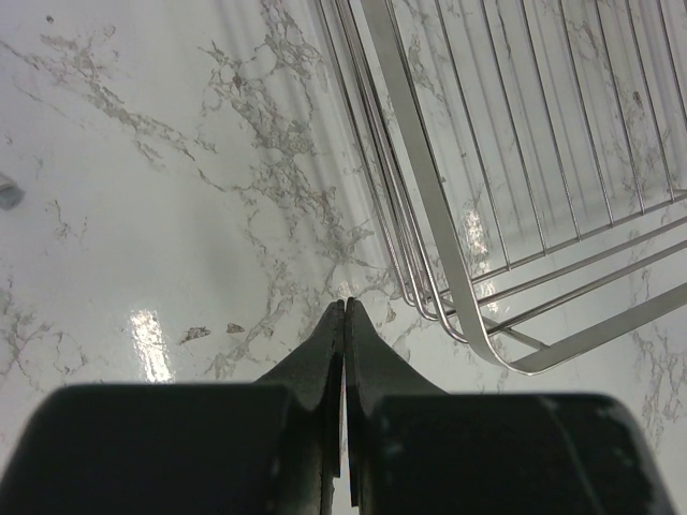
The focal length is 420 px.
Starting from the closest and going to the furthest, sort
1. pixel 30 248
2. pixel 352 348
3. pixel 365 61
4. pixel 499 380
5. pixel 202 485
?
1. pixel 202 485
2. pixel 352 348
3. pixel 30 248
4. pixel 365 61
5. pixel 499 380

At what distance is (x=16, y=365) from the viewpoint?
198 millimetres

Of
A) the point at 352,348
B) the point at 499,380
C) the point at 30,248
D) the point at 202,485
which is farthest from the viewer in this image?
the point at 499,380

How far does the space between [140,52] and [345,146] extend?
0.12 meters

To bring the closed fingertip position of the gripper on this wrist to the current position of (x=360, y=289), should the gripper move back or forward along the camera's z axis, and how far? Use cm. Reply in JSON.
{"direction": "forward", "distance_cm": 10.2}

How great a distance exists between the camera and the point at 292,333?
9.40 inches

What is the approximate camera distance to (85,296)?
0.679ft

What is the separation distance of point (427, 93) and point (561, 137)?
0.11 meters

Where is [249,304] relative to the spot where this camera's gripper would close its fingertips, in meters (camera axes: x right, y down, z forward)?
(-0.053, 0.006, 0.082)

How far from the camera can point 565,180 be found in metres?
0.30

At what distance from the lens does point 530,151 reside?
0.29 m

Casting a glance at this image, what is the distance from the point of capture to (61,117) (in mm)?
204

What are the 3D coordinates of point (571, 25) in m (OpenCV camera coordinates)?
(0.161, -0.169, 0.301)

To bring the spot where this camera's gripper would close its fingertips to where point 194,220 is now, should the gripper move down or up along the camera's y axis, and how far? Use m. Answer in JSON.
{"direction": "up", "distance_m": 0.039}

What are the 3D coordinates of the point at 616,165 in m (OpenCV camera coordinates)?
(0.201, -0.070, 0.314)

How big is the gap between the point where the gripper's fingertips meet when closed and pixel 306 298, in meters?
0.10

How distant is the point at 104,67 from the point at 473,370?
0.901 feet

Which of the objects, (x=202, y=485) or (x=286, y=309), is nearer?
(x=202, y=485)

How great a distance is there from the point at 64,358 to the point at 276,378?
176 millimetres

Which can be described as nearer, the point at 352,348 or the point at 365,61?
the point at 352,348

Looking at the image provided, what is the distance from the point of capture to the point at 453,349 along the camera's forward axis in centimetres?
27.1

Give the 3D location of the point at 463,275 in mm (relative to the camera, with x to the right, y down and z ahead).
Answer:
(39, 6, 144)

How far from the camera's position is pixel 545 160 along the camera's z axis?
294 mm

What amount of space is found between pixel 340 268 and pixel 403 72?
0.13m

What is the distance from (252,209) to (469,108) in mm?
156

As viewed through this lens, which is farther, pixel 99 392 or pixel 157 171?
pixel 157 171

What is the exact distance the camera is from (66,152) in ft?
0.67
